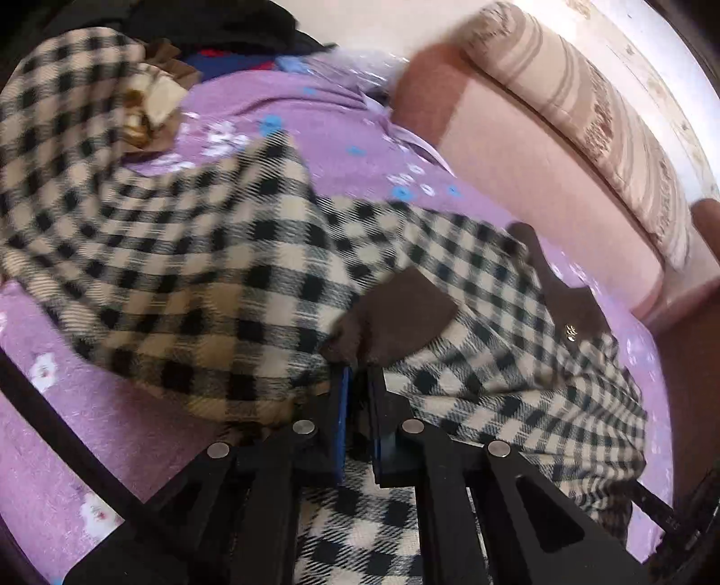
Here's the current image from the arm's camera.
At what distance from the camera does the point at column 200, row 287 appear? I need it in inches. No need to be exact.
Maybe 4 in.
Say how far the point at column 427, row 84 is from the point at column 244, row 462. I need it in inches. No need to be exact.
About 19 in apart.
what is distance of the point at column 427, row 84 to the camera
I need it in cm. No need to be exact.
Roughly 33 cm.
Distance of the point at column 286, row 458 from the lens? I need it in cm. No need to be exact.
It's about 7 cm away.
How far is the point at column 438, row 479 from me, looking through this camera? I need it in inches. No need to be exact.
The point at column 438, row 479 sits about 2 in away.
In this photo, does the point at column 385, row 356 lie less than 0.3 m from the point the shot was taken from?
yep
